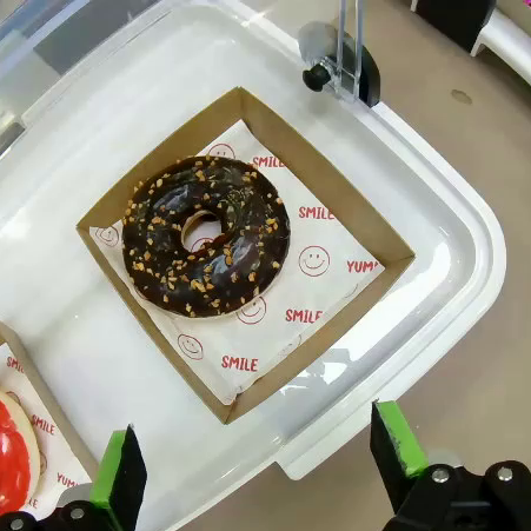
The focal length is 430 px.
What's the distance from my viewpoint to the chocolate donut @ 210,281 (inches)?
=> Depth: 8.3 inches.
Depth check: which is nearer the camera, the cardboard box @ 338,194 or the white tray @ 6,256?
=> The closer one is the cardboard box.
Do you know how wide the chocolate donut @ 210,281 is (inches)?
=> That'd be about 3.5 inches.
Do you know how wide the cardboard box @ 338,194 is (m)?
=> My estimate is 0.134 meters.
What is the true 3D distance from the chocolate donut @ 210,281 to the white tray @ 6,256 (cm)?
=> 16.9 centimeters or so.
